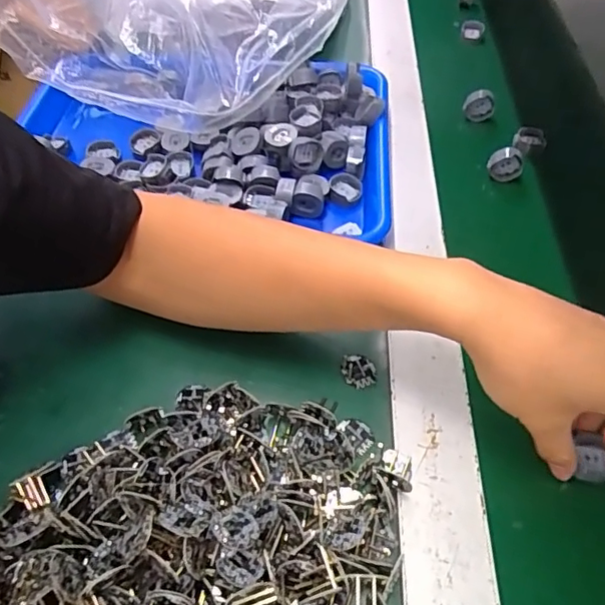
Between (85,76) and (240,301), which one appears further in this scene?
(85,76)

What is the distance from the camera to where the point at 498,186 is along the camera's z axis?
51.6 centimetres

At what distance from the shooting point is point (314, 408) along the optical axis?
0.342 m

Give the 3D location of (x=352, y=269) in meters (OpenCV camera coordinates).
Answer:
(0.028, -0.018, 0.315)

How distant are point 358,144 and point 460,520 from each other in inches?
12.36

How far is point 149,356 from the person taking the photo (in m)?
0.382

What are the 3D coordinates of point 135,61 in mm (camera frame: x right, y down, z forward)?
(-158, -229, 536)

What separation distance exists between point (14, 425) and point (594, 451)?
0.358m

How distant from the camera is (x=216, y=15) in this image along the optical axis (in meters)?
0.561

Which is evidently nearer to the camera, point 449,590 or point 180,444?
point 449,590

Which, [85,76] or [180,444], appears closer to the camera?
[180,444]

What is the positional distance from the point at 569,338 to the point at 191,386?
0.226 m

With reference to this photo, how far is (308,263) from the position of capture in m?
0.323

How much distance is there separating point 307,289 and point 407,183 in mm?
223

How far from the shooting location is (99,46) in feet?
1.758

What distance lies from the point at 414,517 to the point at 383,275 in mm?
138

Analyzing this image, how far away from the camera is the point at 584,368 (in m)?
0.281

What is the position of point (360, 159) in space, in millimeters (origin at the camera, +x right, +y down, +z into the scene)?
(49, -121, 479)

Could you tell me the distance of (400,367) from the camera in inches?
15.06

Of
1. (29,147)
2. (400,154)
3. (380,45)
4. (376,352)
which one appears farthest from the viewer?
(380,45)

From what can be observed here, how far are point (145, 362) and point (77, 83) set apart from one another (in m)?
0.320

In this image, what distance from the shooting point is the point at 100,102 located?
0.512 m

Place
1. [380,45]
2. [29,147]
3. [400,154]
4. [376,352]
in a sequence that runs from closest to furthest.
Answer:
[29,147]
[376,352]
[400,154]
[380,45]
